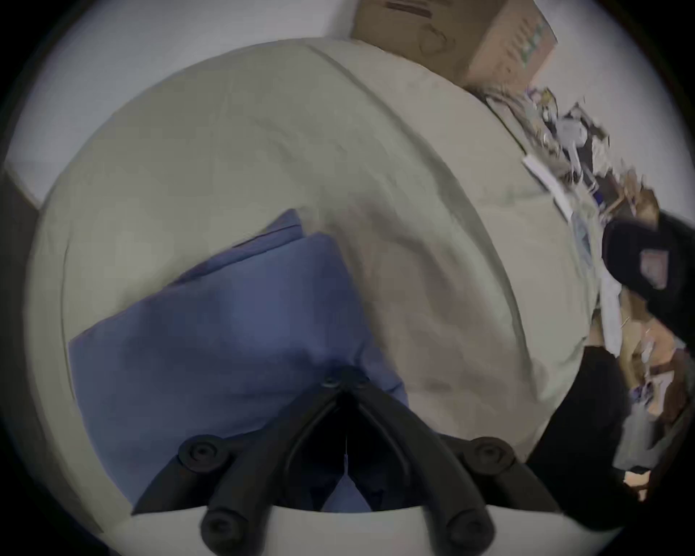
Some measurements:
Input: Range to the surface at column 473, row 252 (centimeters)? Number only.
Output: 14.2
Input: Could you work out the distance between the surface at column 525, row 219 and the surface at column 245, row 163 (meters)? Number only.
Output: 0.288
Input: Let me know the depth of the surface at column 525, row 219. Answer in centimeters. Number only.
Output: 16.9
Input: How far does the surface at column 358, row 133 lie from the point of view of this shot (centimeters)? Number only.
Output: 16.5
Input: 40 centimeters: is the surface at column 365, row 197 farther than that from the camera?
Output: No
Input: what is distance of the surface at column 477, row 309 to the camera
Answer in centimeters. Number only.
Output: 13.2
